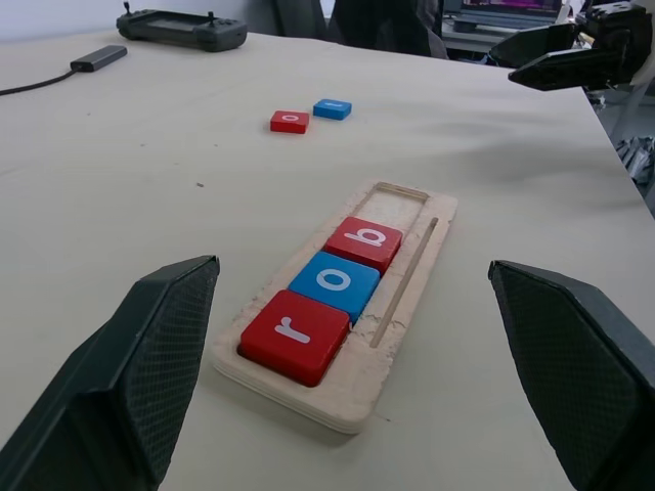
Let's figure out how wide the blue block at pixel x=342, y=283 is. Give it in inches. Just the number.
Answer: 1.2
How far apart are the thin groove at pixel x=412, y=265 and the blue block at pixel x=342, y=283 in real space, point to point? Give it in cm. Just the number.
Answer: 4.0
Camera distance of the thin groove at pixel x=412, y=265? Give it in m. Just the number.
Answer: 0.181
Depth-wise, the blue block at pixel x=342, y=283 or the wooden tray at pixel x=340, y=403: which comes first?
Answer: wooden tray
